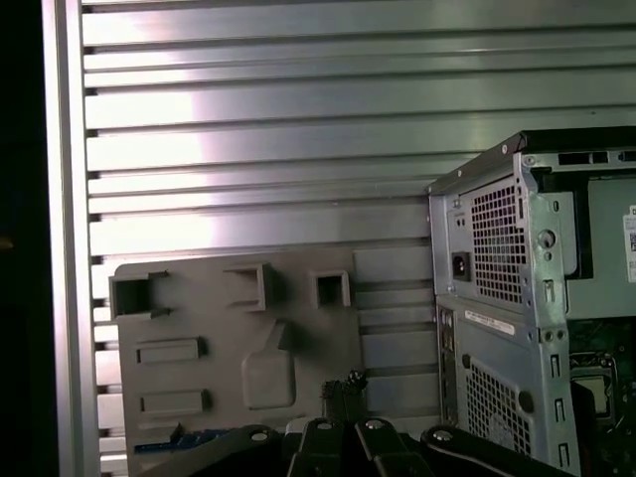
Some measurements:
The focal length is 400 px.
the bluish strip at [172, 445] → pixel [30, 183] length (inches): 45
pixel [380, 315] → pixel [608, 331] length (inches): 8
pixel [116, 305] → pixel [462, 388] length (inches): 11
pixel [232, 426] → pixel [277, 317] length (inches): 4
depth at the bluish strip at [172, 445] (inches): 13
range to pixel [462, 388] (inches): 12
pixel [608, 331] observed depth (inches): 14
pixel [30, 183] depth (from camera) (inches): 45
